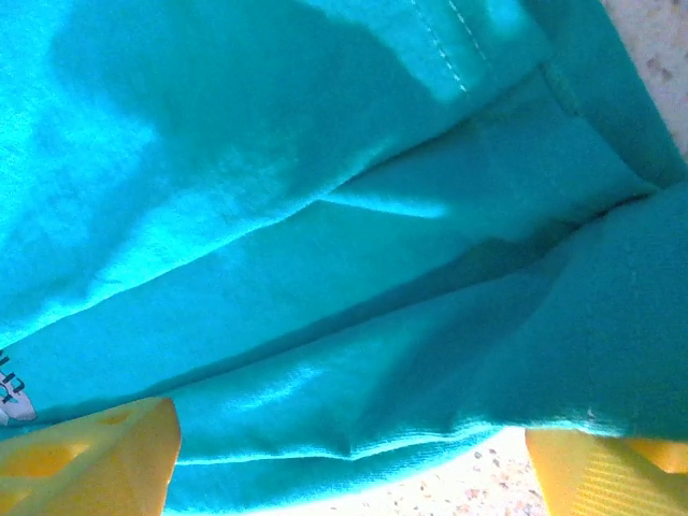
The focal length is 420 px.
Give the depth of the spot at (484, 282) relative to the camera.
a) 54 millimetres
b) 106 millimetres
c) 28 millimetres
b
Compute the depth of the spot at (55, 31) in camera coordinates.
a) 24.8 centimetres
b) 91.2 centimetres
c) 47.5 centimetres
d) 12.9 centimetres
d
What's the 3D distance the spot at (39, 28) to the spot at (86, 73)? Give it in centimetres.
2.2 centimetres
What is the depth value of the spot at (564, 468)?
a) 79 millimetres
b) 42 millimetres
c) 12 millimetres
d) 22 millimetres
a
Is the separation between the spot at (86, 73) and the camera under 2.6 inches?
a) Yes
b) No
b
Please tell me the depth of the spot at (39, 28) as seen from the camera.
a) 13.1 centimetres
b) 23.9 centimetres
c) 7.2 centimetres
a
